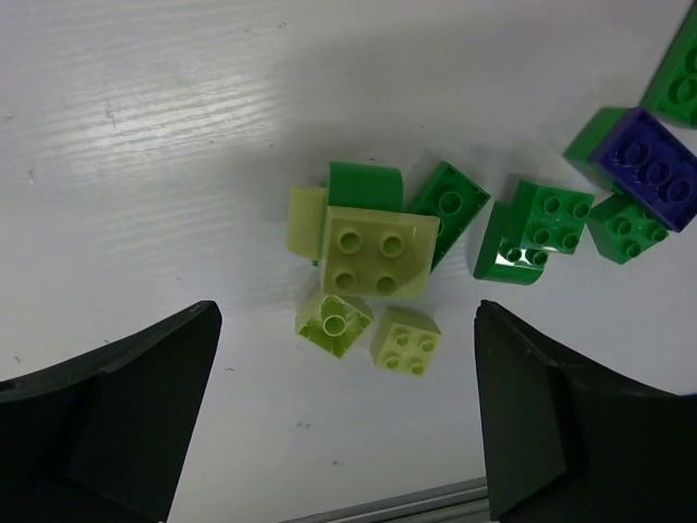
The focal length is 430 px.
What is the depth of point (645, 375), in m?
0.302
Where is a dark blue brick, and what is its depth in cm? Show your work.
Location: (645, 160)
Endpoints: (631, 196), (679, 143)
Apparent size = sqrt((679 - 631)**2 + (196 - 143)**2) = 72 px
Real size ~ 3.4 cm
Distance from the camera = focal length * real size / apparent size = 430 * 3.4 / 72 = 20.3 cm
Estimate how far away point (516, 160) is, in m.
0.235
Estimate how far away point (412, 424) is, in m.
0.293
